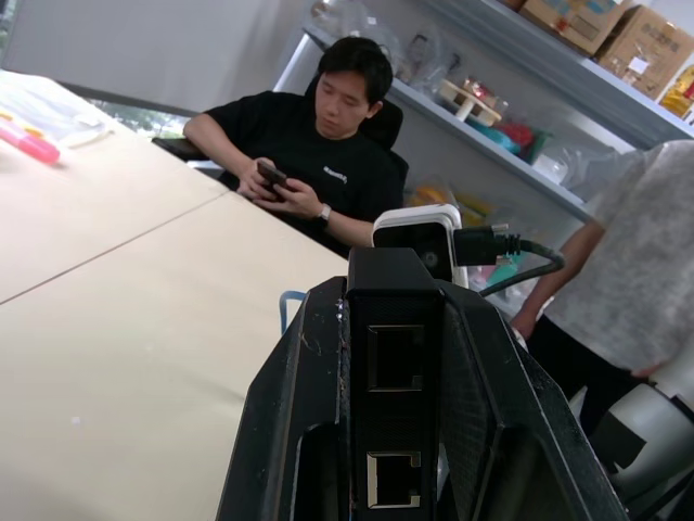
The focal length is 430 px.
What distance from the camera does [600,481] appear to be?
0.056 m

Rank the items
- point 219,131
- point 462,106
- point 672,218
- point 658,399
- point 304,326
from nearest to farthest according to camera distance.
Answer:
point 304,326 < point 658,399 < point 672,218 < point 219,131 < point 462,106

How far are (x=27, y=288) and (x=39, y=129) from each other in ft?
1.015

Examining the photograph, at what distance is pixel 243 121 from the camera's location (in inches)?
47.46

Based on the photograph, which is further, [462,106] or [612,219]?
[462,106]

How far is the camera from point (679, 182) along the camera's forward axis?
2.989ft

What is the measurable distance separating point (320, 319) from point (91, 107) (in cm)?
78.6

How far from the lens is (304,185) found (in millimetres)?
937

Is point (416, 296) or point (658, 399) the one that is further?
point (658, 399)

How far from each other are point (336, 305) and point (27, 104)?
2.148ft

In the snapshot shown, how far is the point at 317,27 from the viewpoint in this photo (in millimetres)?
1571

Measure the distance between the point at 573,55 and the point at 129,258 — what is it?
153.7cm

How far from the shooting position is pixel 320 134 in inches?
47.90

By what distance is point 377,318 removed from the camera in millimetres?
83

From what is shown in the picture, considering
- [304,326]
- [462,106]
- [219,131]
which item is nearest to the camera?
[304,326]

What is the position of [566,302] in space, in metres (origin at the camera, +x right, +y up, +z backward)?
(0.532, -0.095, -1.026)

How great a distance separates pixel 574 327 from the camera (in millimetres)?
995

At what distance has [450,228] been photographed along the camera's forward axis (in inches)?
8.26

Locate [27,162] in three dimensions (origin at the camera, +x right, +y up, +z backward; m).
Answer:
(-0.347, 0.110, -0.462)

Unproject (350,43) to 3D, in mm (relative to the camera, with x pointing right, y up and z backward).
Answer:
(13, 574, -1114)

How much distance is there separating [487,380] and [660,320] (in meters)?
1.061

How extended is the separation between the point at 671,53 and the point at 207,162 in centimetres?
149.5
